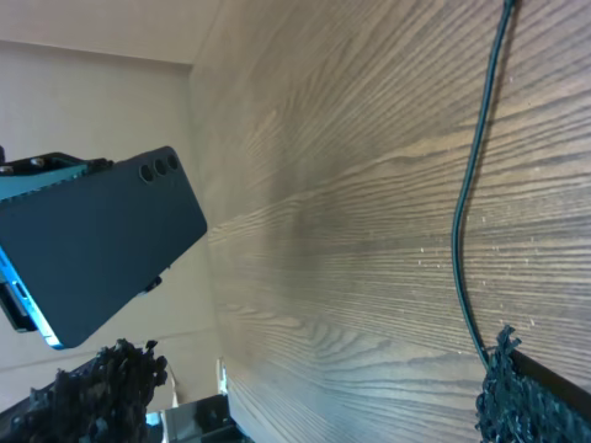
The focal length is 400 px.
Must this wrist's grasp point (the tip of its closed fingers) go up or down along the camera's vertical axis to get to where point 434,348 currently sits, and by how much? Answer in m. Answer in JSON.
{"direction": "down", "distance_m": 0.068}

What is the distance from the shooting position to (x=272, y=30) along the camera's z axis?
533 mm

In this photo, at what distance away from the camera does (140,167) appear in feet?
0.905

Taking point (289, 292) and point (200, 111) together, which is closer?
point (289, 292)

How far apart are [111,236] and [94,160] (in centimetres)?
4.8

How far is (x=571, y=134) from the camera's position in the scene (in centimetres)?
20.3

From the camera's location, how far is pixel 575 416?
0.060 meters

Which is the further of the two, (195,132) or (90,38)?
(195,132)

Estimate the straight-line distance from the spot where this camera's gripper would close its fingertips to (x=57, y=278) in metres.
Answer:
0.162

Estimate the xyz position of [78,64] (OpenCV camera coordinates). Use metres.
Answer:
(-0.465, -0.337, 0.881)

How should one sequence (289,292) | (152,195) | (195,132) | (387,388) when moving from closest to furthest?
(152,195) < (387,388) < (289,292) < (195,132)

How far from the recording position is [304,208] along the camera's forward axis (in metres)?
0.494

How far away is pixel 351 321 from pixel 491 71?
10.96 inches

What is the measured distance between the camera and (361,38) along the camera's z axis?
36.1cm

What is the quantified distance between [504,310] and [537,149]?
0.343 ft

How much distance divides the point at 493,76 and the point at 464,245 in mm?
113

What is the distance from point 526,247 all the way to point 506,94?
0.095 meters

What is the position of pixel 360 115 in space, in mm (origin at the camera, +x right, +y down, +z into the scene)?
(61, -101, 374)

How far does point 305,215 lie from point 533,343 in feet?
0.989

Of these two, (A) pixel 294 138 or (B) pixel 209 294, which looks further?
(B) pixel 209 294

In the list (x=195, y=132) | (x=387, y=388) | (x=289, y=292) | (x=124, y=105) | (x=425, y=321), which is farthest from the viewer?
(x=195, y=132)

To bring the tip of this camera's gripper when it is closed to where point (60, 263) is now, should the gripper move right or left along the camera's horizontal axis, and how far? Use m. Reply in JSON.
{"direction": "left", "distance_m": 0.122}

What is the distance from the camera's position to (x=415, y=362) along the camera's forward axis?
335mm

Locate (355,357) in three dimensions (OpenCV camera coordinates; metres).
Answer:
(0.064, 0.145, 0.422)

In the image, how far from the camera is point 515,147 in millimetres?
233

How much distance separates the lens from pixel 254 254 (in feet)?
2.247

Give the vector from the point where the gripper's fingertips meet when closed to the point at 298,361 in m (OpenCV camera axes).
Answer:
(-0.001, 0.161, 0.464)
